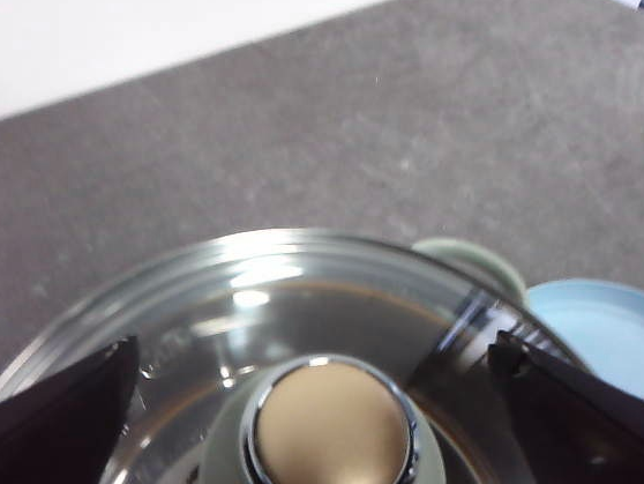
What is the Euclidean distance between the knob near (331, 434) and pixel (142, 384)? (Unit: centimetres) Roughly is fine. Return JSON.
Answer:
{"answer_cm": 12}
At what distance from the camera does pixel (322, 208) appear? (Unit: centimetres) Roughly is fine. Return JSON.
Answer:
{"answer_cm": 47}
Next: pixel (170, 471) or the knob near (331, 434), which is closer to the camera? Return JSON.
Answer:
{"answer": "knob near (331, 434)"}
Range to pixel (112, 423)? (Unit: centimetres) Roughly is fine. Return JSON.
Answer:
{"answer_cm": 11}
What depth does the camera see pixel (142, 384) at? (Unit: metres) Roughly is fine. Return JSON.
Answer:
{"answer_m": 0.23}
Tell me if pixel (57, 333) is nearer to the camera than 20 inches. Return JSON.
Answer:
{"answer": true}
